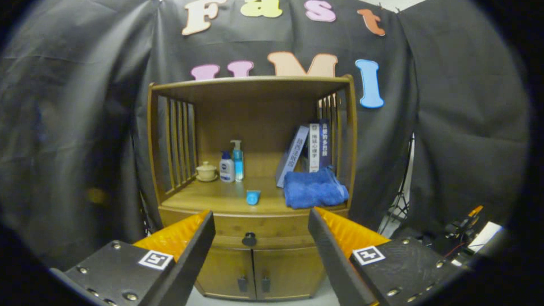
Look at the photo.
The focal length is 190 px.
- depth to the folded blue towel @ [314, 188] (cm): 47.7
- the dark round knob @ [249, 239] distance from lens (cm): 44.3
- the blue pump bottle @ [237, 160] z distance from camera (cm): 73.6
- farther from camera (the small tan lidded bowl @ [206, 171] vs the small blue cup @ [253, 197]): small tan lidded bowl
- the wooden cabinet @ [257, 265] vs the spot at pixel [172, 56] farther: spot at pixel [172, 56]
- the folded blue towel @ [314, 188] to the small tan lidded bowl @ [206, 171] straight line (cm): 44.5
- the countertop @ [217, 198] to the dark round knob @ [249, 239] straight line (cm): 19.1
